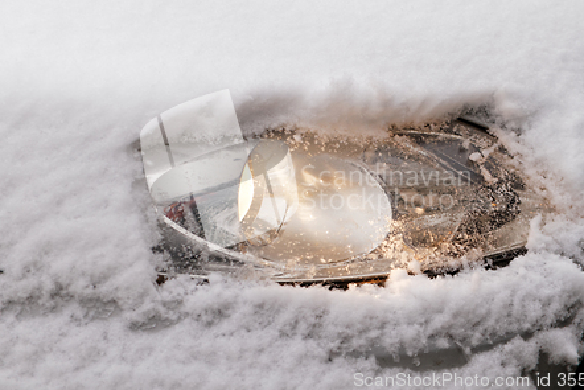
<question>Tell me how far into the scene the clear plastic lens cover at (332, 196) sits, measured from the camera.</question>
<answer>0.476m.</answer>
